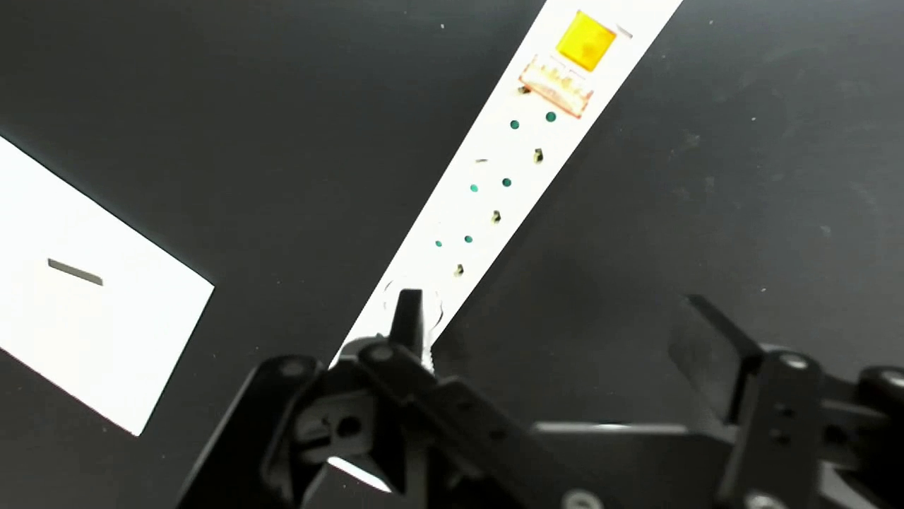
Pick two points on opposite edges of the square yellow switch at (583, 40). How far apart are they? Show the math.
True size ≈ 2.0 cm
Edges: (567, 30), (604, 54)
Size in pixels = √((604 − 567)² + (54 − 30)²) = 44 px
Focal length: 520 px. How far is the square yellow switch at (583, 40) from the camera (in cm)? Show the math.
Distance = focal length × true size ÷ size in pixels = 520 × 2.0 ÷ 44 = 23.6 cm
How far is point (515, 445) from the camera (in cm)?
8.2
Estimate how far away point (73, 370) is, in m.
0.486
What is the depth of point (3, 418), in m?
0.548
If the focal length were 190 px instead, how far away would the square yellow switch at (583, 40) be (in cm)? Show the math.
Distance = focal length × true size ÷ size in pixels = 190 × 2.0 ÷ 44 = 8.6 cm
